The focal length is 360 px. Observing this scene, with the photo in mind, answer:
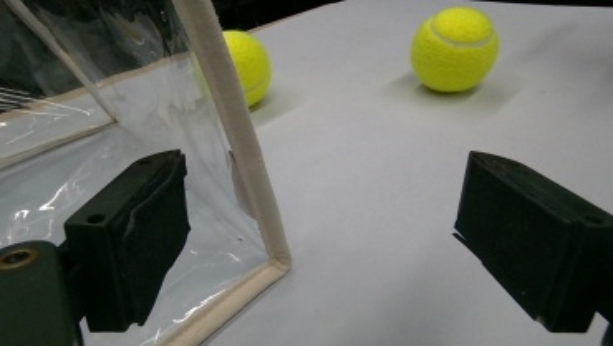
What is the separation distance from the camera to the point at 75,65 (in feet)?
0.931

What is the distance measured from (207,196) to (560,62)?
0.354 meters

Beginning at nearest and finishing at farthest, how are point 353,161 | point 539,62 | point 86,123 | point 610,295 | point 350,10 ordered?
point 610,295, point 353,161, point 86,123, point 539,62, point 350,10

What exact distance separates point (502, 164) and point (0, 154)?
349 mm

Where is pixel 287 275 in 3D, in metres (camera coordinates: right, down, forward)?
(-0.009, 0.050, 0.174)

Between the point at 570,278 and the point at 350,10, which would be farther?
the point at 350,10

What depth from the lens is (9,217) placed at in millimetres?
228

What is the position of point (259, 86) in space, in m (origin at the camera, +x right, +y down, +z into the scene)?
(-0.040, -0.073, 0.303)

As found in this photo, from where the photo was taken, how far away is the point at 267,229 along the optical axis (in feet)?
0.538

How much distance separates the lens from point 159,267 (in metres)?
0.084

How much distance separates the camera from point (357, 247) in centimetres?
18.5

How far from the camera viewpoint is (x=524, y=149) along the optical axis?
9.42 inches

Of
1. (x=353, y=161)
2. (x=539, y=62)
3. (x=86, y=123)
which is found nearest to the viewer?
(x=353, y=161)

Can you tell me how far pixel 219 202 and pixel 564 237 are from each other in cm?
18.4

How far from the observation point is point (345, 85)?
34.6cm

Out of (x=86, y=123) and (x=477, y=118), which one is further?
(x=86, y=123)

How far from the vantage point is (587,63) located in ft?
1.118

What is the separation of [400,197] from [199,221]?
0.389 ft

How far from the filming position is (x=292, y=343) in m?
0.147

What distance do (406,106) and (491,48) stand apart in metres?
0.074

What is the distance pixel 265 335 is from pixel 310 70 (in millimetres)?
296

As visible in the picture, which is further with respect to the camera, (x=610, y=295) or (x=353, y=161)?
(x=353, y=161)

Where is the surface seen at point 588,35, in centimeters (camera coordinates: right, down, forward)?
(31.3, -15.3, 40.2)
